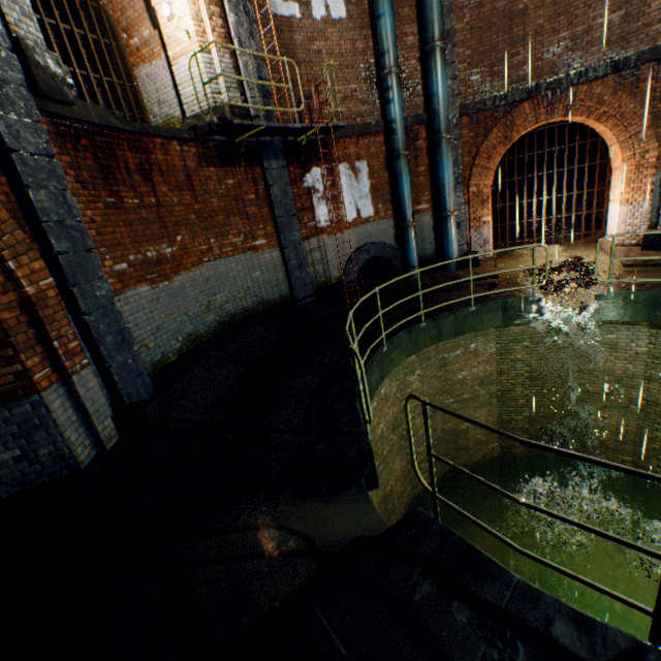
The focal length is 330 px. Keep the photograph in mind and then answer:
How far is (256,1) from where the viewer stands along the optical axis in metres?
7.70

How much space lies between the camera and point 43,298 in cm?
381

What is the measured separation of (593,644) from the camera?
2.01m

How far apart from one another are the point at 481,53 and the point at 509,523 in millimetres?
14234

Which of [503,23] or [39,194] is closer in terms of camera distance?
[39,194]

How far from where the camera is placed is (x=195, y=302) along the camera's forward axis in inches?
272

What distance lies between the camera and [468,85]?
372 inches

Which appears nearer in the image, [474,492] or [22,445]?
[22,445]

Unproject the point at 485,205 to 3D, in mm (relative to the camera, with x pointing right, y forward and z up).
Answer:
(4953, 10531, 3999)

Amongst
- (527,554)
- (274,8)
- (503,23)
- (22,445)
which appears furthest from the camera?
(503,23)

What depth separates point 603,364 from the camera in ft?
26.6

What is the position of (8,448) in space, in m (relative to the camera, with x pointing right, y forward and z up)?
(-3.64, 3.73, -1.34)

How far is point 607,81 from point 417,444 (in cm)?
1060

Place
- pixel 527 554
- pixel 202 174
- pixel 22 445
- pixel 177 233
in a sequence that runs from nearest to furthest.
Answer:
pixel 527 554
pixel 22 445
pixel 177 233
pixel 202 174

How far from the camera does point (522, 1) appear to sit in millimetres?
8586

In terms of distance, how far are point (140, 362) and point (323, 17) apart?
9620 millimetres

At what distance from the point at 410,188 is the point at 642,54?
593cm

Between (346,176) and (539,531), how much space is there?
1279 centimetres

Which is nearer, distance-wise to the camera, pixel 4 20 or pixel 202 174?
pixel 4 20

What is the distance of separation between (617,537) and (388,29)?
11130mm

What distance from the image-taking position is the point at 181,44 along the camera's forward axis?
280 inches

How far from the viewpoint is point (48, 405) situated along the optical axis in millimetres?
3777

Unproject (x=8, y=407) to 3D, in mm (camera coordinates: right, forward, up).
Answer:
(-3546, 3643, -848)
